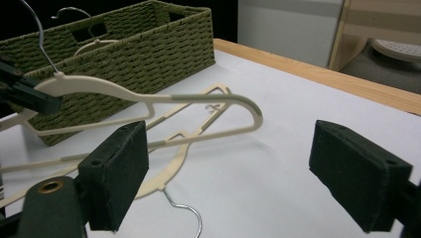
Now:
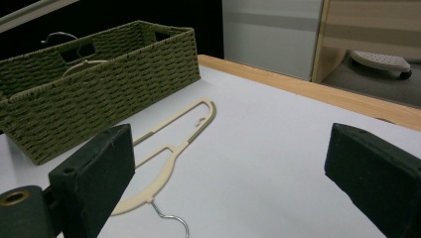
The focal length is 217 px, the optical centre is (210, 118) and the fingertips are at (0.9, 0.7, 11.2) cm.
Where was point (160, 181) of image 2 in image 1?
[172, 169]
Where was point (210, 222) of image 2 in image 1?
[223, 214]
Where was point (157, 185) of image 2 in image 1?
[169, 173]
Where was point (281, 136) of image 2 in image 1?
[301, 127]
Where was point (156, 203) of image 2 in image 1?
[168, 191]
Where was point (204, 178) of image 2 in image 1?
[218, 168]
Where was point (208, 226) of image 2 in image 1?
[221, 218]
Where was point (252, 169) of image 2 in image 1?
[269, 160]
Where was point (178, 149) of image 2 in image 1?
[191, 136]
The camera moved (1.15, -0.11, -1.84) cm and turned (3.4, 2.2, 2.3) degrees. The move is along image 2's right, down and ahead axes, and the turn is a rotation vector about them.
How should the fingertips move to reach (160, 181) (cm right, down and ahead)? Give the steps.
Match in image 1: (172, 169)
Lens distortion: small
With the camera's turn undone = (172, 169) rotated by (-3.4, -2.2, -2.3) degrees = (165, 185)
Disparity in x = 165 - 160 = 5 px, too small to triangulate
Depth by eye ≈ 30.1 cm
Right of the camera = (x - centre x) * depth / focal length = (160 - 210) * 30.1 / 217 = -6.9 cm
Down from the camera = (y - centre y) * depth / focal length = (181 - 118) * 30.1 / 217 = 8.7 cm
Offset = (right, down, depth) - fingertips = (-6.9, 8.7, 30.1) - (0.9, 0.7, 11.2) = (-7.8, 8.0, 18.9) cm
Would the fingertips close on that exact spot? no
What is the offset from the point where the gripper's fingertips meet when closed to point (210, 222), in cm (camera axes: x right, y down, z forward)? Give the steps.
Match in image 1: (223, 214)
Lens distortion: small, but the point shifts too little to triangulate reliably
Depth by eye ≈ 24.8 cm
Right of the camera = (x - centre x) * depth / focal length = (210 - 210) * 24.8 / 217 = 0.0 cm
Down from the camera = (y - centre y) * depth / focal length = (222 - 118) * 24.8 / 217 = 11.9 cm
Offset = (right, down, depth) - fingertips = (0.0, 11.9, 24.8) - (0.9, 0.7, 11.2) = (-0.9, 11.2, 13.6) cm
Would the fingertips close on that exact spot? no
